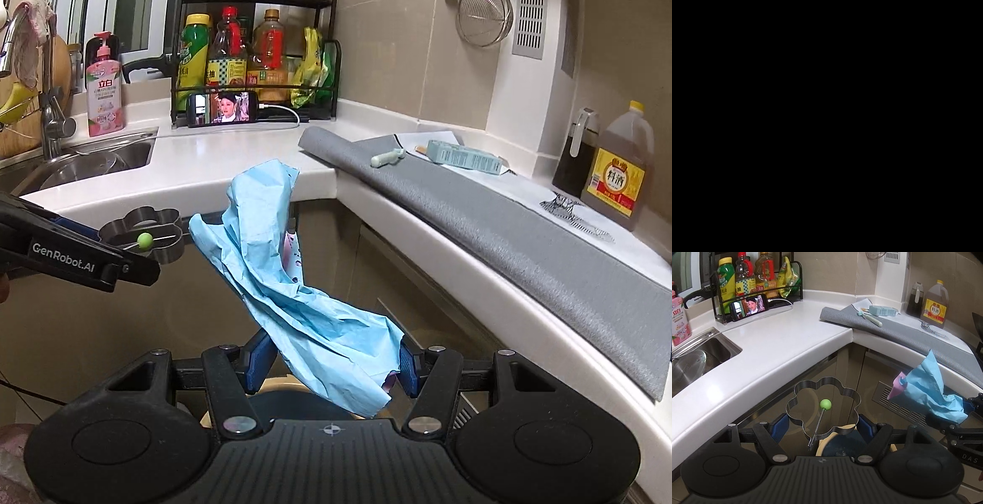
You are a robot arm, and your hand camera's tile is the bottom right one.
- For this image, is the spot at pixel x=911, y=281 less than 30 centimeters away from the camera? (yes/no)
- no
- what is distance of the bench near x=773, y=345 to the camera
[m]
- Estimated at 0.276 meters.
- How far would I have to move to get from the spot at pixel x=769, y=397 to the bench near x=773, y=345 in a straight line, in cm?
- Around 10.9 centimeters, point to point.
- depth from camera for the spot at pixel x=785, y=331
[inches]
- Roughly 13.0 inches from the viewpoint.
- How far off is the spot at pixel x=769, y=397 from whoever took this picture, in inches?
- I'd estimate 9.4 inches.
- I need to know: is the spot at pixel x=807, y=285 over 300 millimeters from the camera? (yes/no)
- yes
